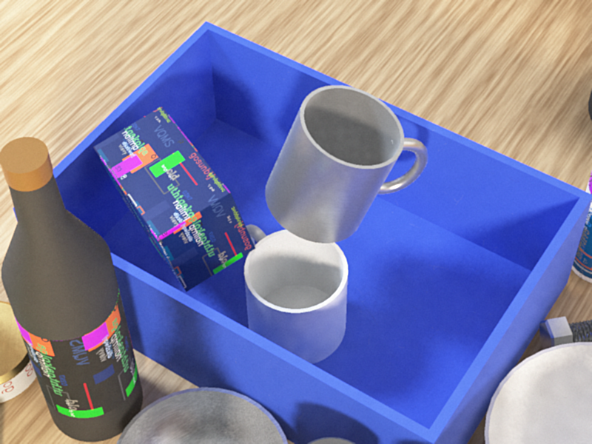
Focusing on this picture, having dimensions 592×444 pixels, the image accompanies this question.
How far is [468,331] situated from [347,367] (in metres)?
0.109

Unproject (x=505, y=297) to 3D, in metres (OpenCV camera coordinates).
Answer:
(0.181, 0.066, 0.995)

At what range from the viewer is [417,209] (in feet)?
3.428

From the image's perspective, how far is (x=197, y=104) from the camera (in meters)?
1.086

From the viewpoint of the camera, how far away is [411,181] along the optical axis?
948 millimetres

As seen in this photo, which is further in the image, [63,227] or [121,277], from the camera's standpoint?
[121,277]

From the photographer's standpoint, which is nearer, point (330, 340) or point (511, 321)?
point (511, 321)

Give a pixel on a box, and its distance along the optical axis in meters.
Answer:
(175, 197), 0.887 meters

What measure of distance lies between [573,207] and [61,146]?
0.496 meters

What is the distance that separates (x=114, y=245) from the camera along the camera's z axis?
1.036m

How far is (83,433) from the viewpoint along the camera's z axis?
0.906 meters

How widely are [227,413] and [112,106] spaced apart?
380mm

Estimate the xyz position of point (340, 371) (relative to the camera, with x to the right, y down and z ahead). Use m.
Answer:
(0.037, 0.123, 0.952)

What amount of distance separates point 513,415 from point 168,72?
41.5 centimetres

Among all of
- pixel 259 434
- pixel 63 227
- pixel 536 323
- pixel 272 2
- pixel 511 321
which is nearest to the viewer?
pixel 63 227

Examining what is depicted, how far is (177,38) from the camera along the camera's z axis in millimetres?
1207

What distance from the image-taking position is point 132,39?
1208mm

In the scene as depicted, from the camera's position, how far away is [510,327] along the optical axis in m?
0.848
